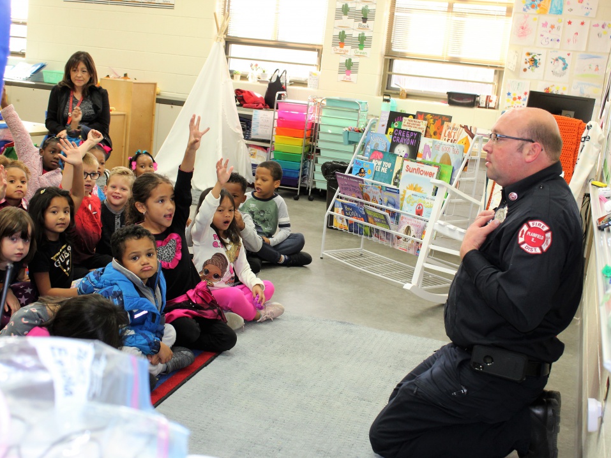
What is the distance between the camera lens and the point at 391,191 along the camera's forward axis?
430 cm

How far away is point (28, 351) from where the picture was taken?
684 mm

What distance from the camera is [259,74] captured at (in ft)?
25.4

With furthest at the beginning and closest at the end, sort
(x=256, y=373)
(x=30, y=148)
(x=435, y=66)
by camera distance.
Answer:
(x=435, y=66)
(x=30, y=148)
(x=256, y=373)

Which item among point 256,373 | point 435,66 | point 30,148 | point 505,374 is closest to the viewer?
point 505,374

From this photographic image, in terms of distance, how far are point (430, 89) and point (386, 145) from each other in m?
2.66

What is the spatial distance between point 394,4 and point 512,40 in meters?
1.73

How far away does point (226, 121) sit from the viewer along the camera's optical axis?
654 cm

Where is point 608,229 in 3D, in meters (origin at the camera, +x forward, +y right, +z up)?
(1.89, 0.94, 0.00)

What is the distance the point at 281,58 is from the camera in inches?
307

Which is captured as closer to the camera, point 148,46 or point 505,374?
point 505,374

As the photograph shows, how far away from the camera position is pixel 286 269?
14.5ft

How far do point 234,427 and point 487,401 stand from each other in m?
0.91

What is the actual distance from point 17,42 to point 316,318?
23.9 feet

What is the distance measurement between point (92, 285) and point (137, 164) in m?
1.87

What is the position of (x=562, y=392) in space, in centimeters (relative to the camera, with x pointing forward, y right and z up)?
(285, 121, -77)

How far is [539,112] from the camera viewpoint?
6.47 ft

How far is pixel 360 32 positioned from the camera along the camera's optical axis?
714 cm

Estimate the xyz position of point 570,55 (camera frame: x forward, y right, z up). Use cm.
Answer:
(580, 253, 165)

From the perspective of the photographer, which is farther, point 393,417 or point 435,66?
point 435,66

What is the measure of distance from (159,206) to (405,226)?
78.5 inches

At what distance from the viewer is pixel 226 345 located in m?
2.87

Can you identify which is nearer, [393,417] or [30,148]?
[393,417]
